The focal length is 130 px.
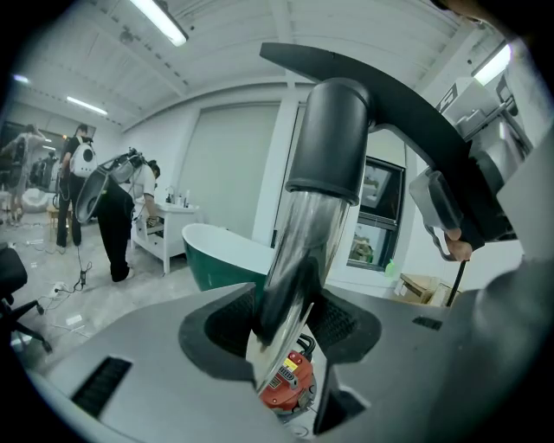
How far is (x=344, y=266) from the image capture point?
4.291 ft

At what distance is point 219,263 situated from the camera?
0.79m

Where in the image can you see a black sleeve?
(333, 138)

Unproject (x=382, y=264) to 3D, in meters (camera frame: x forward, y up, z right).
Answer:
(1.463, -0.614, 1.409)

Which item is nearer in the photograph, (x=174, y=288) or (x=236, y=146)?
(x=174, y=288)

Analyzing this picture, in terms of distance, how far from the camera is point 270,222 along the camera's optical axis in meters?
1.47

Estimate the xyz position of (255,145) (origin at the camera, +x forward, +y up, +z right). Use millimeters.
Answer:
(1652, 1019, -317)

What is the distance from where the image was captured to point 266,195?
1.46 metres

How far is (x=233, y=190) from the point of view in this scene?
170.4 centimetres

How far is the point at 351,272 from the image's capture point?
1299mm

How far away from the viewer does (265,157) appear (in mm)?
1632

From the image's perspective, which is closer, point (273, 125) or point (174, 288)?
point (174, 288)

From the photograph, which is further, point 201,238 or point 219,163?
point 219,163

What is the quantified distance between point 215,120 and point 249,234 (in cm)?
199.1

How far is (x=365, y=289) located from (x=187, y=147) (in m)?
3.38

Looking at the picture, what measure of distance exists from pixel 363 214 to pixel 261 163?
147.3 centimetres

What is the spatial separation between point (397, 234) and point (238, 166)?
7.676 ft

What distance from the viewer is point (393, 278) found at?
1.24 meters
